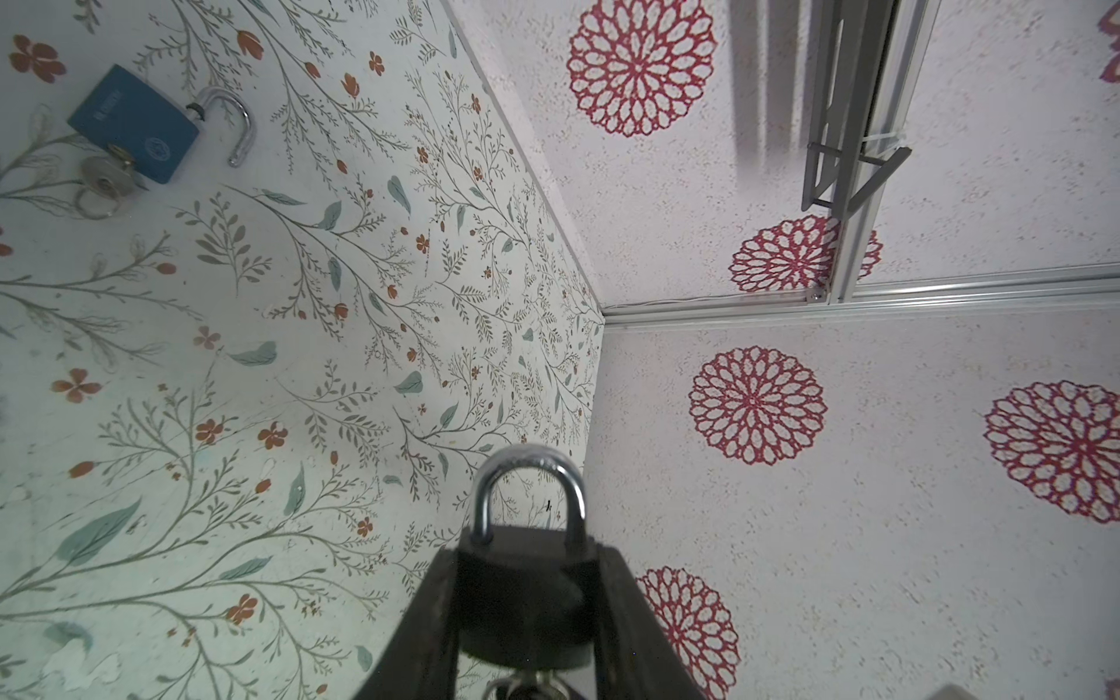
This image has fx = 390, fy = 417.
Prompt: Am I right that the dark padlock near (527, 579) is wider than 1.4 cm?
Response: Yes

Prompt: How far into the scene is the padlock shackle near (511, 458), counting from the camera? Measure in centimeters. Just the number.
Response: 8.7

